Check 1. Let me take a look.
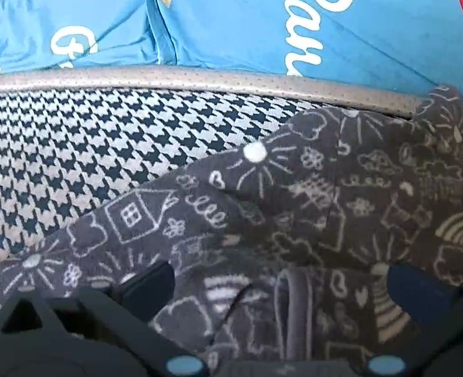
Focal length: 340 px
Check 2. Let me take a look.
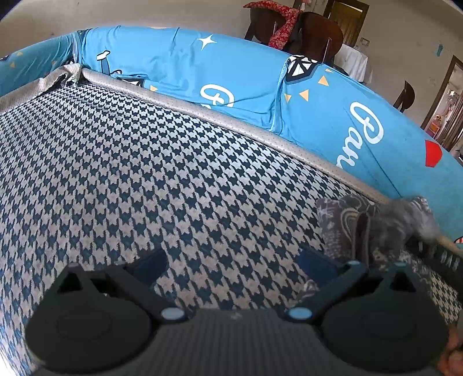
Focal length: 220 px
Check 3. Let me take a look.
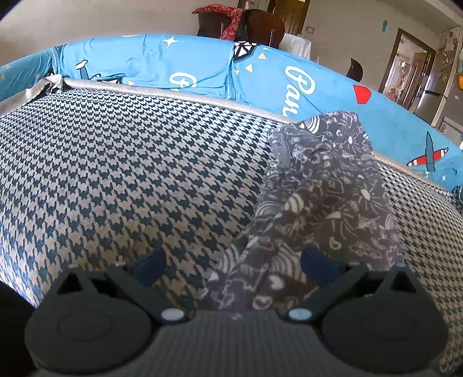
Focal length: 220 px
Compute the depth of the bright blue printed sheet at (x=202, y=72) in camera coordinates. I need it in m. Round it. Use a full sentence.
From the lens, the bright blue printed sheet at (x=202, y=72) is about 0.48 m away.
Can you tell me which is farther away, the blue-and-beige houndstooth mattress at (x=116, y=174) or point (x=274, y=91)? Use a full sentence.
Comparing how far the blue-and-beige houndstooth mattress at (x=116, y=174) and point (x=274, y=91) are from the camera, the farther is point (x=274, y=91).
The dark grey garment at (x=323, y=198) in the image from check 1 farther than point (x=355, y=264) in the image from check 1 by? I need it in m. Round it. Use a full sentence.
The depth of the dark grey garment at (x=323, y=198) in the image from check 1 exceeds that of point (x=355, y=264) in the image from check 1 by 0.03 m.
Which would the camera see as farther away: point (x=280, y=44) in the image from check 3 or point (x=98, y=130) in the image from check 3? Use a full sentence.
Given point (x=280, y=44) in the image from check 3 and point (x=98, y=130) in the image from check 3, the farther one from the lens is point (x=280, y=44) in the image from check 3.
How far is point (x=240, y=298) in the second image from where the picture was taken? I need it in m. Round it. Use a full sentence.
Seen from the camera, point (x=240, y=298) in the second image lies at a depth of 0.20 m.
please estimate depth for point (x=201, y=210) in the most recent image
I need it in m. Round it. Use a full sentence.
In camera coordinates, point (x=201, y=210) in the most recent image has a depth of 0.24 m.
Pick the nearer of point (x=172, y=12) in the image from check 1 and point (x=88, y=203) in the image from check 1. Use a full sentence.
Weighing point (x=172, y=12) in the image from check 1 against point (x=88, y=203) in the image from check 1 for camera distance, the nearer is point (x=88, y=203) in the image from check 1.
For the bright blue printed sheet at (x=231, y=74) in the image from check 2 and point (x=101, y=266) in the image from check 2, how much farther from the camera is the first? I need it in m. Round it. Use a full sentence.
The bright blue printed sheet at (x=231, y=74) in the image from check 2 is farther from the camera than point (x=101, y=266) in the image from check 2 by 0.20 m.
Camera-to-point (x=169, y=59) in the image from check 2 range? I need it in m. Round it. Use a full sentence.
The estimated depth of point (x=169, y=59) in the image from check 2 from the camera is 0.39 m.
